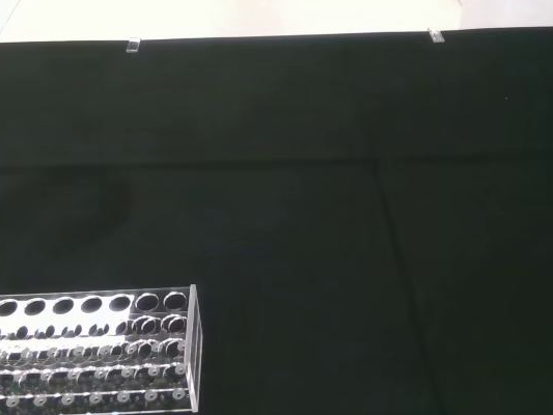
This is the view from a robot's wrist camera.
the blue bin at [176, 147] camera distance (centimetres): Blue bin not visible
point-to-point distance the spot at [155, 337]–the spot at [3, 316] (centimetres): 13.0
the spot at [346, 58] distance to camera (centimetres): 101.2
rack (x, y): [76, 353]
